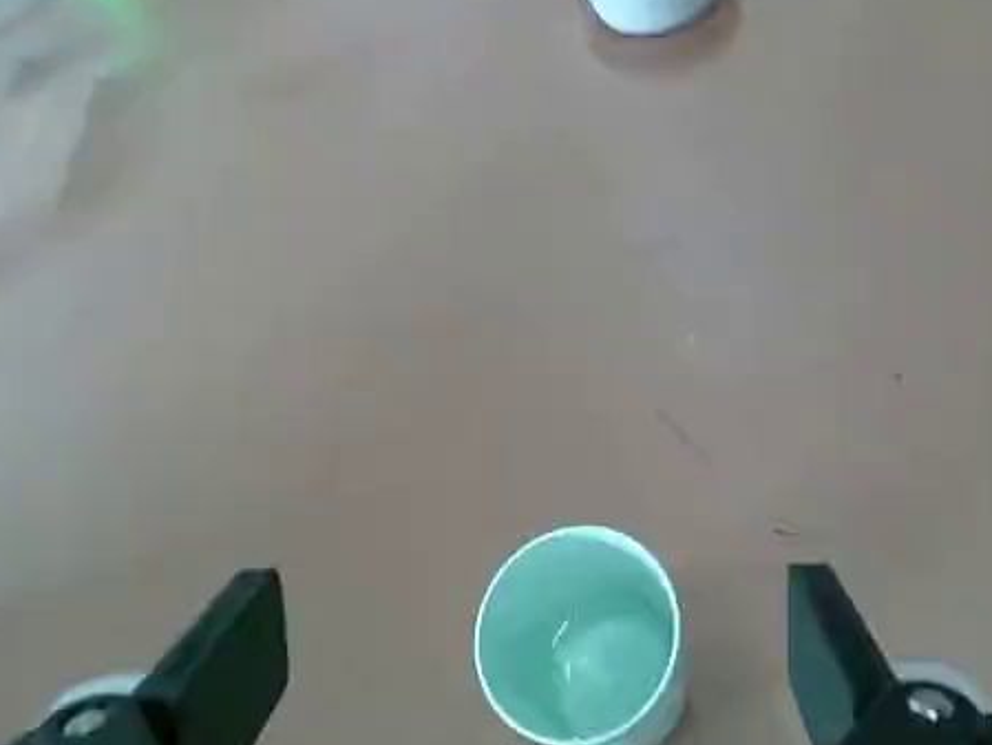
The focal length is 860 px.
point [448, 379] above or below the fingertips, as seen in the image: above
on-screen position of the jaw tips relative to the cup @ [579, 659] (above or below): above
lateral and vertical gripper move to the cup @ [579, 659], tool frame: right 0.3 cm, then down 13.8 cm
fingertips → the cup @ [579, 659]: 24.2 cm
